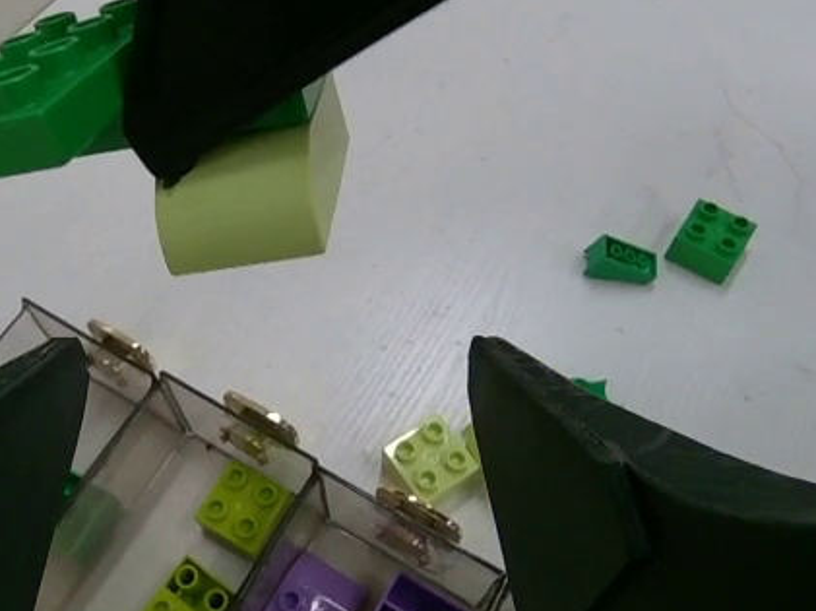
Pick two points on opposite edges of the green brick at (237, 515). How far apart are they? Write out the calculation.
Actual size: about 3.3 cm
Edge pixels: (222, 542), (262, 475)
Size in the image = sqrt((262 - 222)^2 + (542 - 475)^2) = 78 px
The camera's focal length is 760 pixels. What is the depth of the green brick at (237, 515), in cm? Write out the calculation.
Distance from the camera = focal length * actual size / size in the image = 760 * 3.3 / 78 = 32.2 cm
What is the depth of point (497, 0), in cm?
52.8
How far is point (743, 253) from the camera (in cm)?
40.4
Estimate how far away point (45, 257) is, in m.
0.44
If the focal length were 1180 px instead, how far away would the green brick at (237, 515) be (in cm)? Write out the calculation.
Distance from the camera = focal length * actual size / size in the image = 1180 * 3.3 / 78 = 49.9 cm
